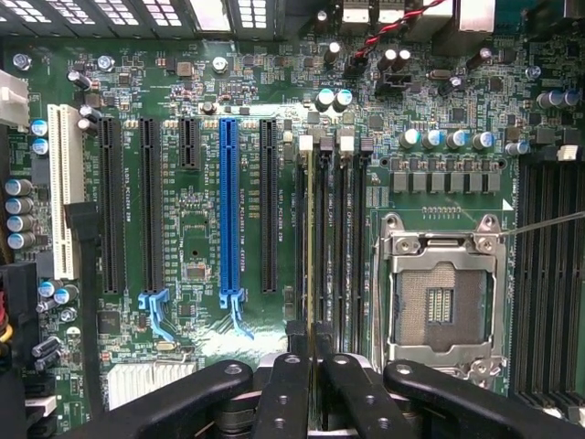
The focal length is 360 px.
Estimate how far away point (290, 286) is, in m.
0.198
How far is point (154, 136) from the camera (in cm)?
18.5
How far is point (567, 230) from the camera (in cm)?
20.3
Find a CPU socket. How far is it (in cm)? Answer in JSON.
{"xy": [445, 306], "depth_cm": 20.2}
